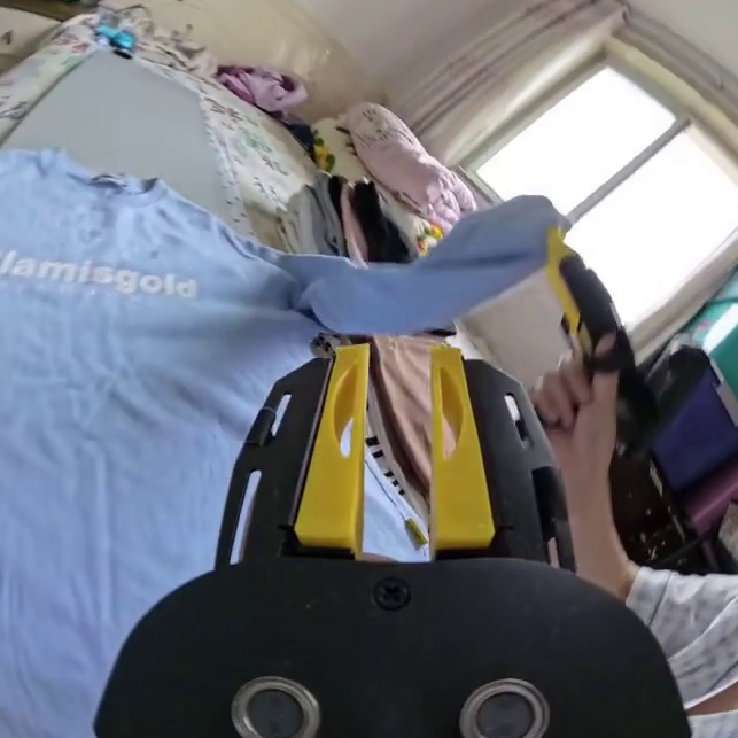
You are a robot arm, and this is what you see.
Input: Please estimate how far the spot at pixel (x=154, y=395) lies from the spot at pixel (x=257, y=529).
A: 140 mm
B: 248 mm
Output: B
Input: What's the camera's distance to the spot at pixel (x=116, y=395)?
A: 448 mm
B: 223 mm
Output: B
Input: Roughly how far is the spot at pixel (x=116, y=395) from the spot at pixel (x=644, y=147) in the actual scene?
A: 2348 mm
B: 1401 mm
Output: A
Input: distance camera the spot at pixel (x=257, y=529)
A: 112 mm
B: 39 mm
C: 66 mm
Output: C
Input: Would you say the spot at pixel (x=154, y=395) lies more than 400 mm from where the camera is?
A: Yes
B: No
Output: B
